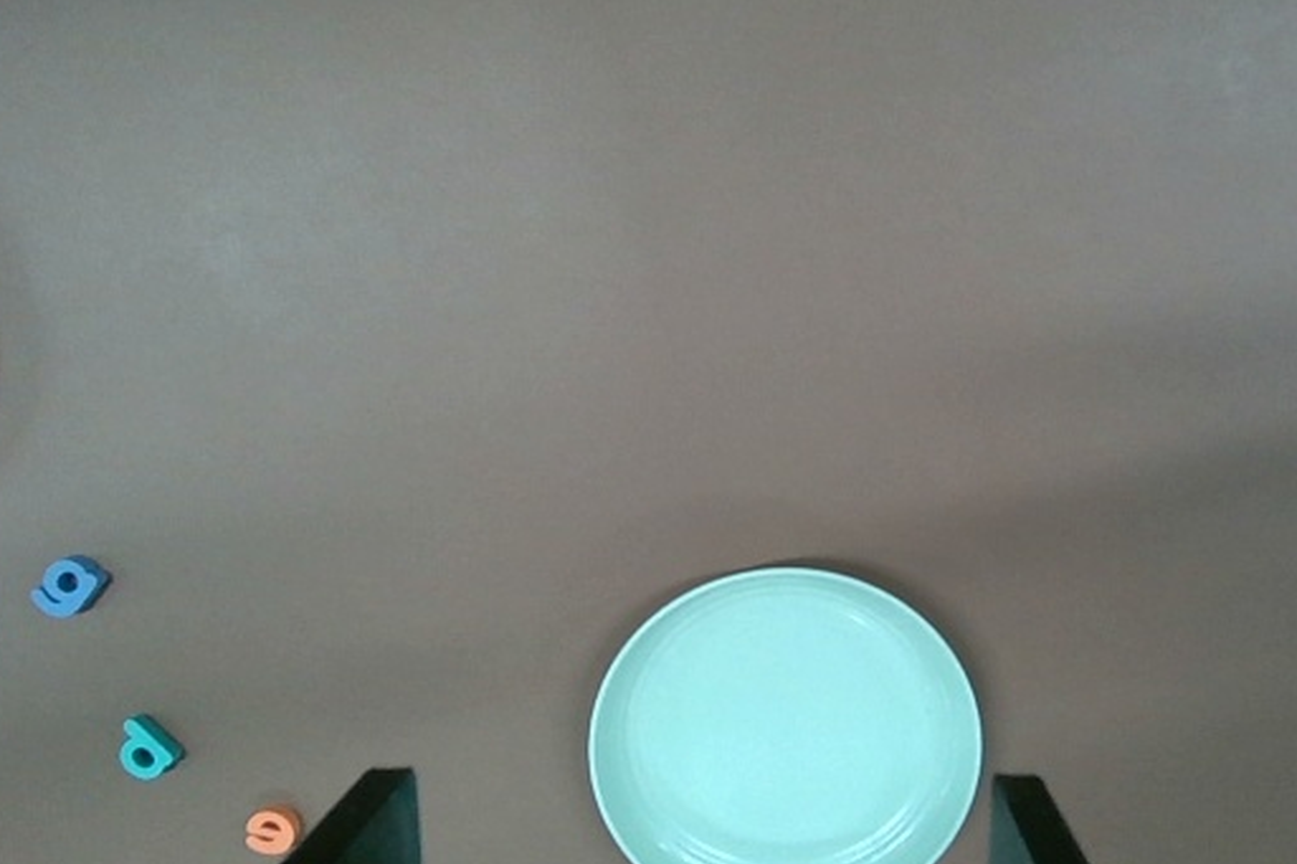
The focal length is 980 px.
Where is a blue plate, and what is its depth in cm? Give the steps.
Location: (786, 741)
Edges: (591, 747), (979, 747)
Size in the image = 979 − 591 = 388 px
True size ≈ 19.7 cm
Distance from the camera = focal length × true size / size in the image = 980 × 19.7 / 388 = 49.8 cm
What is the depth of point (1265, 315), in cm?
47.6
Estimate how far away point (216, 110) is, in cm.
45.6
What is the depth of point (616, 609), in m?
0.504
